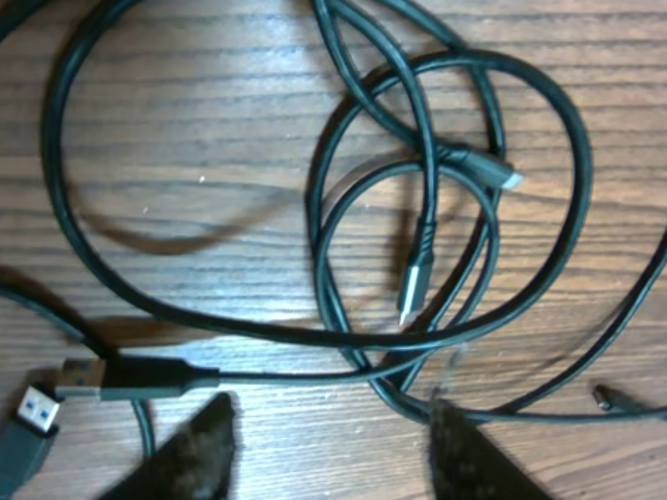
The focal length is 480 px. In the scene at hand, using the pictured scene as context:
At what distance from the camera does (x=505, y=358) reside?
21.9 cm

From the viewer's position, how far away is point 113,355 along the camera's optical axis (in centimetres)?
16.5

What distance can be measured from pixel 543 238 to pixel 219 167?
0.13m

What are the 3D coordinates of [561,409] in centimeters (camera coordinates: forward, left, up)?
(24.8, -11.9, -8.3)

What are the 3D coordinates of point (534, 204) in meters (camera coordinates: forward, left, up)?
(0.182, -0.077, 0.017)

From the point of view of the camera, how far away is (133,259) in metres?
0.15

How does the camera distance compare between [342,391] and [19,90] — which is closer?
[19,90]

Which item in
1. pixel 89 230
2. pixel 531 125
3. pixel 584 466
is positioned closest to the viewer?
pixel 89 230

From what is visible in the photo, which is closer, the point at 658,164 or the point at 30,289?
the point at 30,289

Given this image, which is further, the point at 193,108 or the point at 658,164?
the point at 658,164

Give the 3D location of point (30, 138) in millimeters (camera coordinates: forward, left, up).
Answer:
(129, 82, 30)

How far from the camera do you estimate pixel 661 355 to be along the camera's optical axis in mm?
249

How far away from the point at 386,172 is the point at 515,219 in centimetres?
6.1

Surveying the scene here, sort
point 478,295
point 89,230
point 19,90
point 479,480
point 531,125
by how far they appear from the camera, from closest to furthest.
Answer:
point 479,480, point 19,90, point 89,230, point 531,125, point 478,295

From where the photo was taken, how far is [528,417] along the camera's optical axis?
238 mm

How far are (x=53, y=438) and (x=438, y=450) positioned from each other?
14.9 cm

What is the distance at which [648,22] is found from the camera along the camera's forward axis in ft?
0.52

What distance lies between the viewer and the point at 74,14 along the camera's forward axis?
119 mm

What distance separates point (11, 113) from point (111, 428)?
11.7cm

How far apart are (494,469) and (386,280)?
11.8 cm

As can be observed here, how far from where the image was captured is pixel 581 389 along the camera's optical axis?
24.5 centimetres

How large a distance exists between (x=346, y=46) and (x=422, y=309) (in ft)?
0.34

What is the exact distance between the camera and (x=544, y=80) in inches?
6.00
